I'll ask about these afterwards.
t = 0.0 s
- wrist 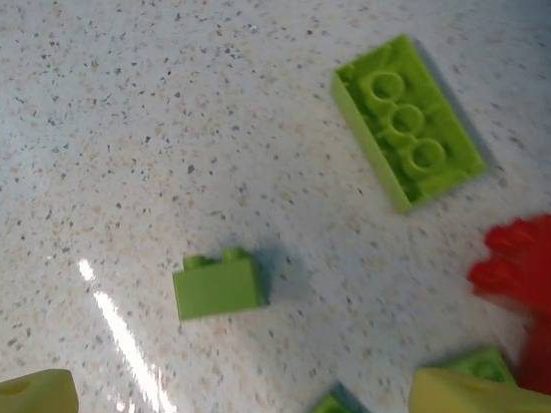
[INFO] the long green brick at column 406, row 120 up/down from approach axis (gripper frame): 48 millimetres up.
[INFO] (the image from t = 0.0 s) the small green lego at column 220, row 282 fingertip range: 60 millimetres.
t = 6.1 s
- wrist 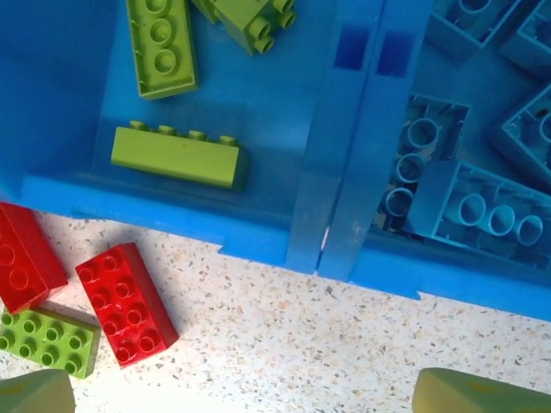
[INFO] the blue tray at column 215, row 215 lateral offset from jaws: 11 millimetres to the left.
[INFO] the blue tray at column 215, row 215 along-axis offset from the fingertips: 84 millimetres.
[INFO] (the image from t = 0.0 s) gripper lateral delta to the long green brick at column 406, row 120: 66 millimetres to the right.
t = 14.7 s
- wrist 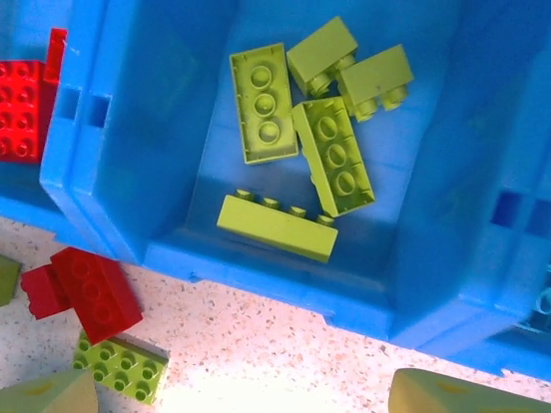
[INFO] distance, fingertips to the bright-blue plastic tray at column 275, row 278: 104 millimetres.
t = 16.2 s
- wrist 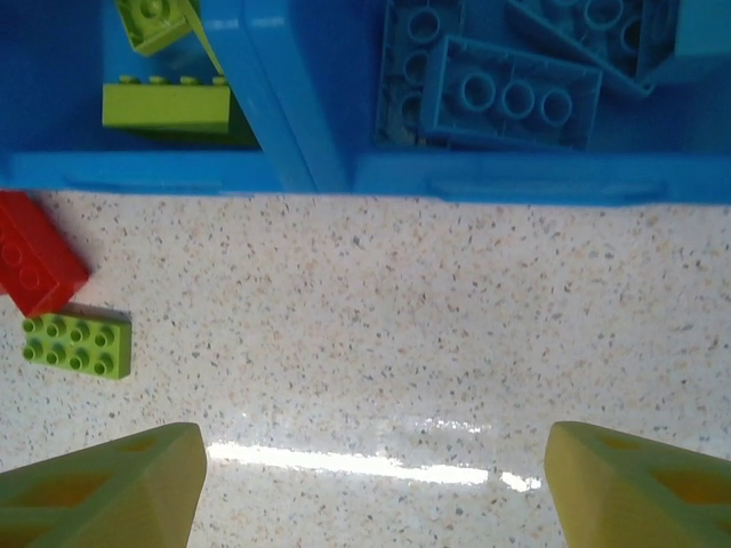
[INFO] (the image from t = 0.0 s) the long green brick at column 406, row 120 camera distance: 154 millimetres.
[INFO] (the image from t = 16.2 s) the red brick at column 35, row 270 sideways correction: 179 millimetres to the left.
